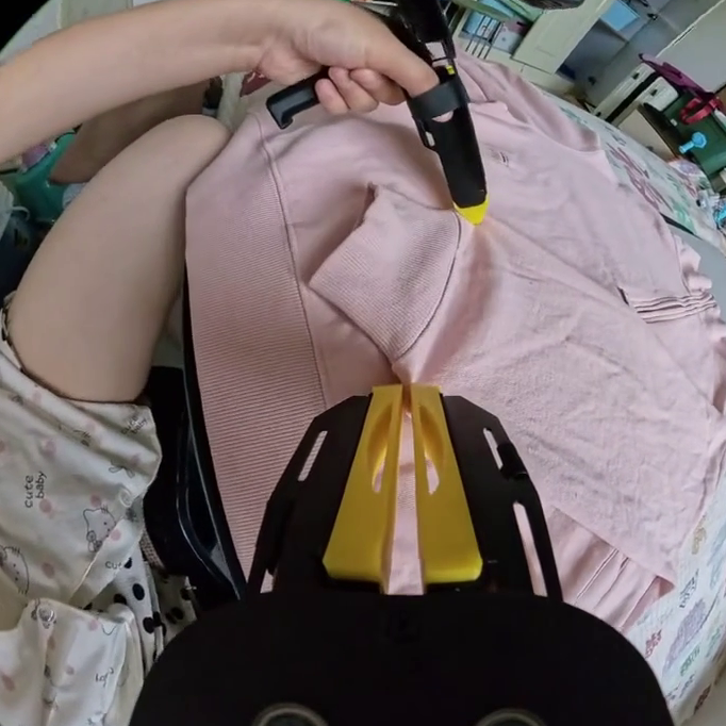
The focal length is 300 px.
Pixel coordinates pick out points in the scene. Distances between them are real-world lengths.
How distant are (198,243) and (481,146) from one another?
0.305m

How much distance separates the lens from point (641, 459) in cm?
20.7

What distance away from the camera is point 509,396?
0.198 meters

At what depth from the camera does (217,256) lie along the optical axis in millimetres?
206

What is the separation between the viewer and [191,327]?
19.5 cm

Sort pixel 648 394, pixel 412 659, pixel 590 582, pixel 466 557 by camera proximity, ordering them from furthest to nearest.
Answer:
pixel 648 394 → pixel 590 582 → pixel 466 557 → pixel 412 659

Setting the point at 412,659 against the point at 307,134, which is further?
the point at 307,134

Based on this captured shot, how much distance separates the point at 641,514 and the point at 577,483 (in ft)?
0.386

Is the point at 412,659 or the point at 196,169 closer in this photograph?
the point at 412,659

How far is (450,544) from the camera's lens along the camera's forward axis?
58 millimetres

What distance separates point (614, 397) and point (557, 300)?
4.32 inches

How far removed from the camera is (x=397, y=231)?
214 mm

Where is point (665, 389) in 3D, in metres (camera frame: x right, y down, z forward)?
(0.360, 0.021, 0.240)

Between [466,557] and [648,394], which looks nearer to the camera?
[466,557]

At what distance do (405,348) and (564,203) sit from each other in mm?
297

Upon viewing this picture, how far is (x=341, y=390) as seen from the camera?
0.187 metres

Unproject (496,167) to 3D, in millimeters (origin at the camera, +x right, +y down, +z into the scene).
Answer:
(137, -217, 270)

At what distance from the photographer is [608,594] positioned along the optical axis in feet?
0.528

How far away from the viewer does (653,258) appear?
315 mm

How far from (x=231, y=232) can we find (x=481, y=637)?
0.852 ft

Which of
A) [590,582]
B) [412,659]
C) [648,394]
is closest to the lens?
[412,659]

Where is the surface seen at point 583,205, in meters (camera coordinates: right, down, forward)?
(0.278, -0.216, 0.296)

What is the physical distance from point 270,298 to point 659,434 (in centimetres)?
40.9
